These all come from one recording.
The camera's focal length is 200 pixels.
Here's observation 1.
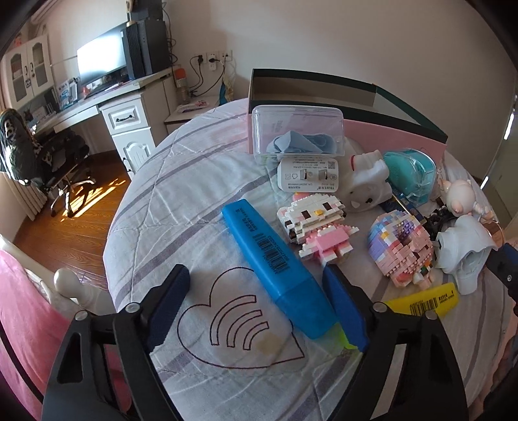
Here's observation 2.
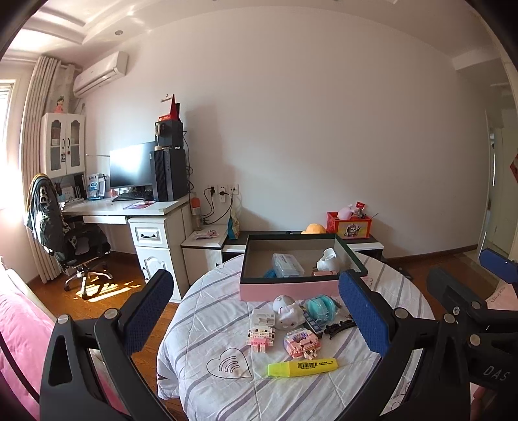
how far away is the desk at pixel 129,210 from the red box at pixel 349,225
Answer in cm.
roughly 155.2 cm
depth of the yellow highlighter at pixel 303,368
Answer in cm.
roughly 21.1 cm
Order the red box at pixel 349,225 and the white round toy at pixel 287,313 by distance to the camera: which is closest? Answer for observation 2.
the white round toy
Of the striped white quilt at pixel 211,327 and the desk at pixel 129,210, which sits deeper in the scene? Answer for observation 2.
the desk
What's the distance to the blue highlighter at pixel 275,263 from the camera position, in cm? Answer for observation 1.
roughly 10.3 cm
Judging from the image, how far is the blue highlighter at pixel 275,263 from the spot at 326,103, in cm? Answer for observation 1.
roughly 35.5 cm
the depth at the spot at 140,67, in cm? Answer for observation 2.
roughly 134.8 cm
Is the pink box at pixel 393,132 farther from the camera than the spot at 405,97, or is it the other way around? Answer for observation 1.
the spot at 405,97
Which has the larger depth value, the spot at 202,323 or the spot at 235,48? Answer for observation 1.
the spot at 235,48
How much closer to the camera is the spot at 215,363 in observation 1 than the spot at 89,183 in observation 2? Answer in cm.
155.9 cm
